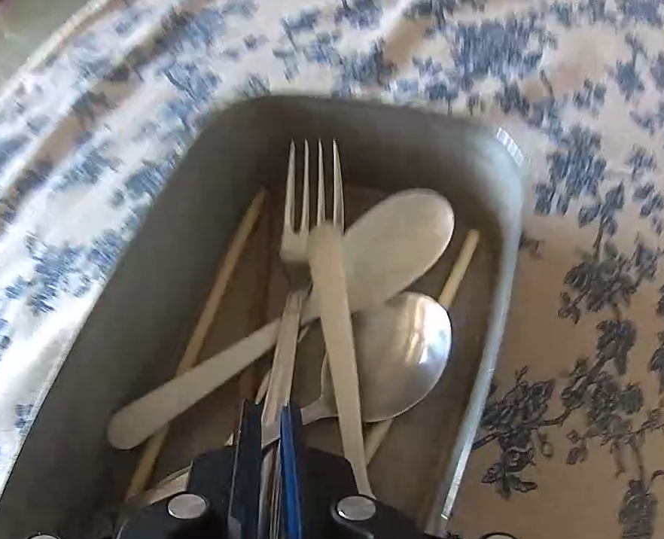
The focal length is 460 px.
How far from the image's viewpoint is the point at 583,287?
0.175m

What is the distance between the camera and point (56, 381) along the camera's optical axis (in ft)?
0.404

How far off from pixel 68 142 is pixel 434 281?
0.850 feet

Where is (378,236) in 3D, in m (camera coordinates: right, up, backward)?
(0.018, 0.013, -0.176)

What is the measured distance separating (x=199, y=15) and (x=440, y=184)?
29.0cm

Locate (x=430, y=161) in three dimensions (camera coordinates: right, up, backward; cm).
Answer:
(3.9, 4.2, -17.6)

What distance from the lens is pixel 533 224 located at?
0.193m

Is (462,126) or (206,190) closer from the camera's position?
(462,126)

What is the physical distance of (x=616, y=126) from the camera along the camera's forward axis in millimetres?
220

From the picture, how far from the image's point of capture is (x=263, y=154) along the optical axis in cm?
19.8

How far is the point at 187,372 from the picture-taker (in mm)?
160

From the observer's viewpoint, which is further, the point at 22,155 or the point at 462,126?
the point at 22,155

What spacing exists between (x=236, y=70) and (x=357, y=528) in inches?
11.26

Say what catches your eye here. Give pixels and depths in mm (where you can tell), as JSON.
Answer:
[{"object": "metal tray", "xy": [503, 248]}, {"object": "steel fork", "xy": [295, 243], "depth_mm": 184}]

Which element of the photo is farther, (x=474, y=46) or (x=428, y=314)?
(x=474, y=46)

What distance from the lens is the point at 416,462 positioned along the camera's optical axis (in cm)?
15.0

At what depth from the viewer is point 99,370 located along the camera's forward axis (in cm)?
14.1
